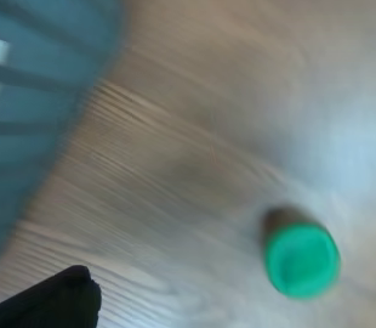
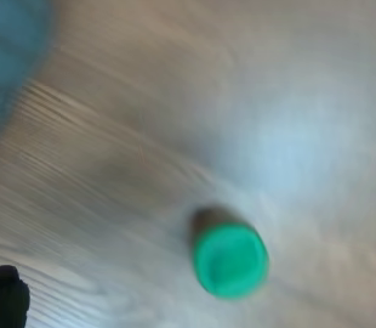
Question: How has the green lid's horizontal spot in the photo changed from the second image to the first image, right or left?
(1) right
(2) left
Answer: 1

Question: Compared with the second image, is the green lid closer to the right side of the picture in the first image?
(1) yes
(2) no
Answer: 1

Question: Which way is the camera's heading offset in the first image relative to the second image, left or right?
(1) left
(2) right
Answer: 1

